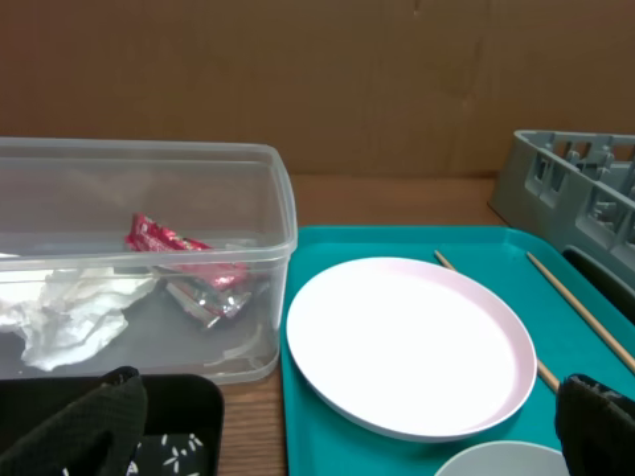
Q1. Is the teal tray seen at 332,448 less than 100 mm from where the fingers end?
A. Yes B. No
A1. B

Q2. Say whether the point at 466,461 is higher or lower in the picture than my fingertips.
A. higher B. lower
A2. B

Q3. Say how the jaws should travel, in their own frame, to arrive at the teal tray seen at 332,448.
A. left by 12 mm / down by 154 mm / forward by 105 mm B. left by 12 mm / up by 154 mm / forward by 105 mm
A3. A

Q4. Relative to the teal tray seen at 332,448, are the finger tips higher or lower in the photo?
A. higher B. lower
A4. A

